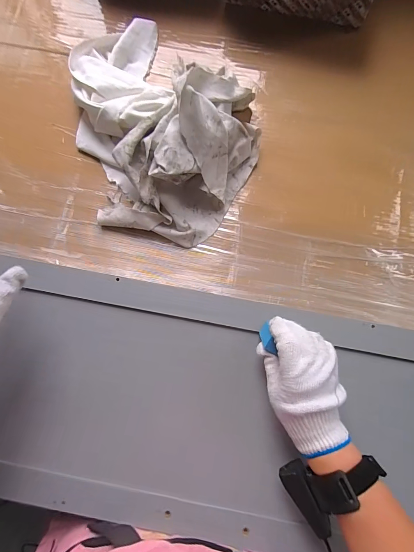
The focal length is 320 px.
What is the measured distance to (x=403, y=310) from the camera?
17.45 inches

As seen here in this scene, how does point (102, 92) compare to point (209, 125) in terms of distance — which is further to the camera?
point (102, 92)

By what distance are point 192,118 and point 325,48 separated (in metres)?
0.325

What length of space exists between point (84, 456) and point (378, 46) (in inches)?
31.24

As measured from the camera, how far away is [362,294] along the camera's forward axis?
44.8 cm

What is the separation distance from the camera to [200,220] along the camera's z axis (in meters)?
0.467

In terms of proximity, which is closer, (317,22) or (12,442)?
(12,442)

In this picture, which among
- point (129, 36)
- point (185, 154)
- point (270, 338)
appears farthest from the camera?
point (129, 36)

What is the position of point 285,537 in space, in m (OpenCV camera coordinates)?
(0.095, 0.316, 0.384)

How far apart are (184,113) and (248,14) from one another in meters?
0.308

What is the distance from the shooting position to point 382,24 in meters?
0.533

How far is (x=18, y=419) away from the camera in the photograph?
1.348 feet

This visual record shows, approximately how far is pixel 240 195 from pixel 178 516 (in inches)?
17.12

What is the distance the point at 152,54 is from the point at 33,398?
1.836 ft

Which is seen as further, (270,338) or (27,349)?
(27,349)

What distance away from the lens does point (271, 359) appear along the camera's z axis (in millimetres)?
383

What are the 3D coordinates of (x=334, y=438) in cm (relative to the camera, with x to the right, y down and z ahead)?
(13.5, 17.1, 33.6)

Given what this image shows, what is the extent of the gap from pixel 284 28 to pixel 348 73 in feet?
0.442

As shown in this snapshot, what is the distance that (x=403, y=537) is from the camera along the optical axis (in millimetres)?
293

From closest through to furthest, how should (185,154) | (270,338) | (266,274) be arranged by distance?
(270,338), (185,154), (266,274)

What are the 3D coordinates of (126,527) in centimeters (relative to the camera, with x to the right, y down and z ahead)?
(-8.9, 28.0, 35.4)

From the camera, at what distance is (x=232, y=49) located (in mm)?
538

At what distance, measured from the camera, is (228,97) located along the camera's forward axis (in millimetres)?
433
